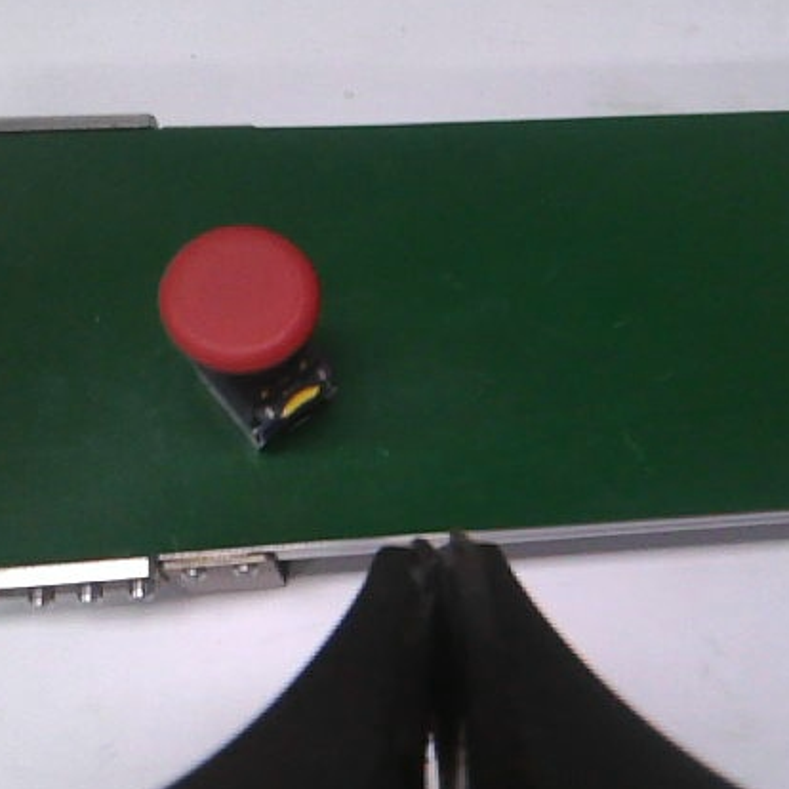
Q1. the red button, width
Measure in mm. No need to be exact.
A1. 38

